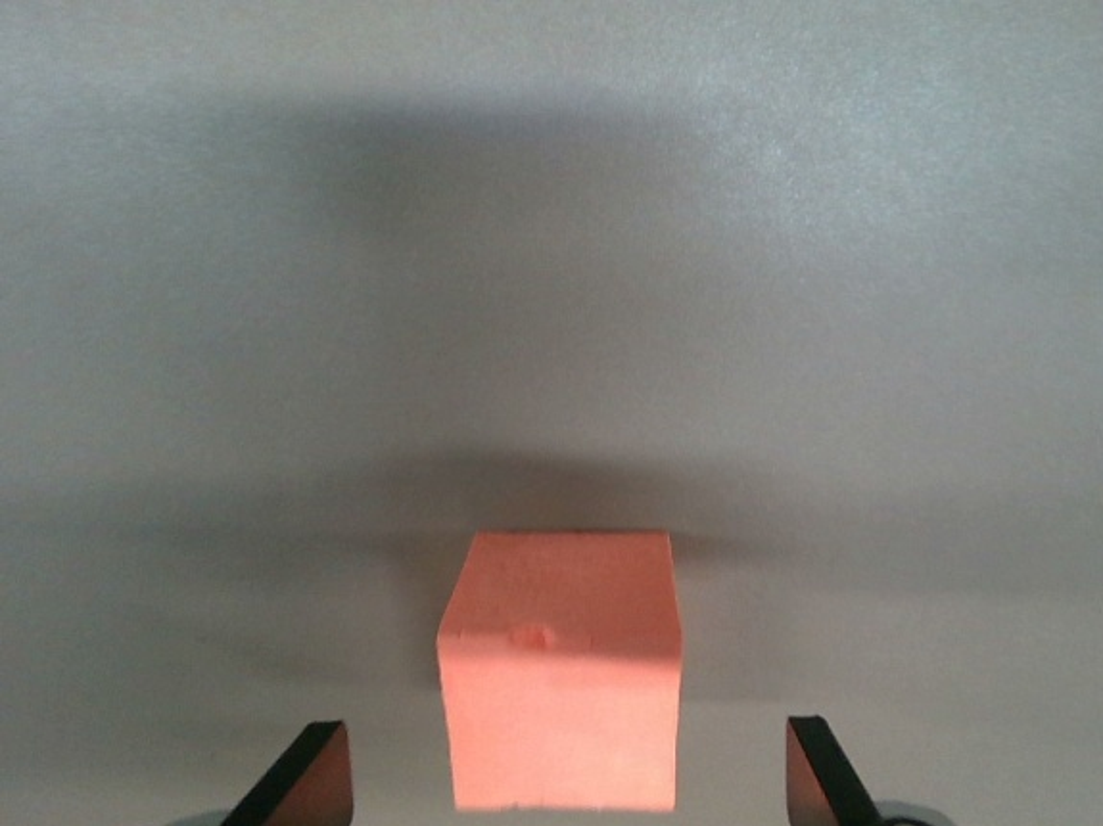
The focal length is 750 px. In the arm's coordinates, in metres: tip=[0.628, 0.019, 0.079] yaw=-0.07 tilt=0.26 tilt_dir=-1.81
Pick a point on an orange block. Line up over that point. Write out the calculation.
Orange block: at (561, 631)
Where the gripper would land: (580, 655)
Offset right in the picture ≈ -0.006 m
Offset up in the picture ≈ 0.003 m
Picture right, in the arm's axes = (cos(yaw), sin(yaw)) = (cos(-0.07), sin(-0.07)) = (0.998, -0.070)
Picture up, in the arm's axes = (-sin(yaw), cos(yaw)) = (0.070, 0.998)
Move = offset right · picture right + offset up · picture up = -0.006 · (0.998, -0.070) + 0.003 · (0.070, 0.998) = (-0.006, 0.003) m
New position = tip + move = (0.628, 0.019) + (-0.006, 0.003) = (0.622, 0.022) m
Distance to move = √((-0.006)² + 0.003²) = 0.007 m
Lined up to begin with (within 0.02 m)? 0.007 < 0.02, so yes
